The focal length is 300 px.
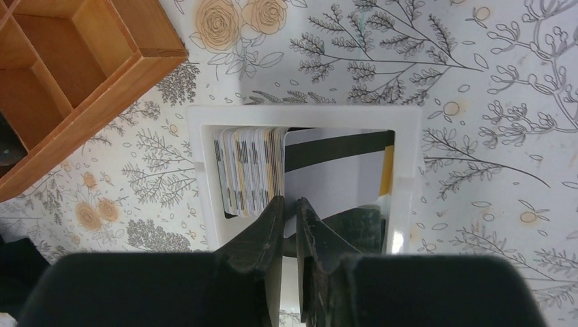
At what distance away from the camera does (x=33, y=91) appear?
0.286m

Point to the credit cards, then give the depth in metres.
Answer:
[249, 171], 0.168 metres

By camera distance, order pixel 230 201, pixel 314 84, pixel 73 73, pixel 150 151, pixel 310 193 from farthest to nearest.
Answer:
pixel 150 151 > pixel 73 73 > pixel 314 84 > pixel 230 201 > pixel 310 193

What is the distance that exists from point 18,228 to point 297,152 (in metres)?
0.487

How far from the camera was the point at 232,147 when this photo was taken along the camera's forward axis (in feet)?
0.544

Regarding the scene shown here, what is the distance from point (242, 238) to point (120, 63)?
24.0cm

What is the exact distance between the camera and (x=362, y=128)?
134mm

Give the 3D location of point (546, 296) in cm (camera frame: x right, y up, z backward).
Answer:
(18.0, -9.2, -20.7)

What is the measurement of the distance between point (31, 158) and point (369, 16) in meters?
0.315

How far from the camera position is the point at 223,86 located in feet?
0.768

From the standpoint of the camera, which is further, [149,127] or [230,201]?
[149,127]

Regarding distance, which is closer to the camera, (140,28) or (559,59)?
(559,59)

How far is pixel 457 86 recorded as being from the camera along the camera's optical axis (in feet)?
0.595

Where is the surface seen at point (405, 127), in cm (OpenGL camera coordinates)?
(4.9, 1.7, -12.8)

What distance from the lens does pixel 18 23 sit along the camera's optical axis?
0.223 m

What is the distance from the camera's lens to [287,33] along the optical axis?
0.671ft

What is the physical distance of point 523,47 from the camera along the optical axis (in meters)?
0.165

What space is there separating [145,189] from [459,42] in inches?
11.76

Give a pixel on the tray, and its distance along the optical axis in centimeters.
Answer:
[307, 116], 14.0 centimeters
